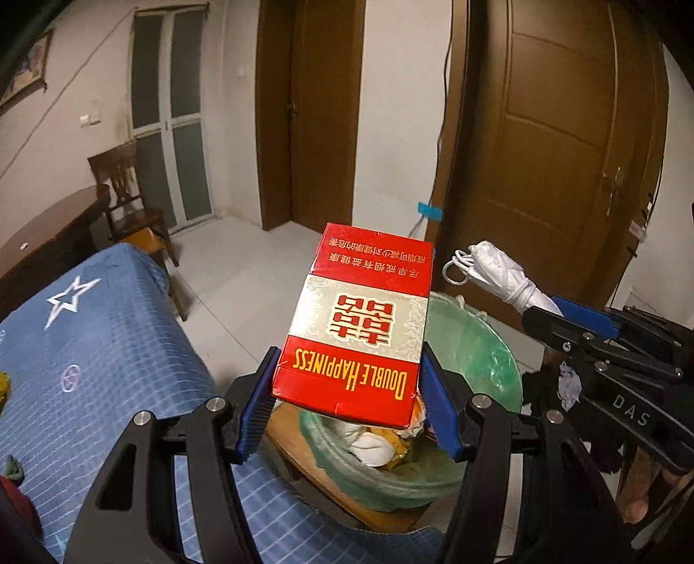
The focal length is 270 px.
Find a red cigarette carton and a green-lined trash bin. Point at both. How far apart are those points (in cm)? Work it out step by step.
Red cigarette carton: pixel (352, 347), depth ~ 11.0 cm
Green-lined trash bin: pixel (466, 345), depth ~ 34.1 cm
Gap across the image ~ 17.1 cm
Depth gap = 34.1 - 11.0 = 23.1 cm
Total distance = sqrt(gap across the image**2 + depth gap**2) = sqrt(17.1**2 + 23.1**2) = 28.7 cm
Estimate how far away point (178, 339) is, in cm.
26.4
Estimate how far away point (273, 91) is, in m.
1.503
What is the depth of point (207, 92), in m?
1.576
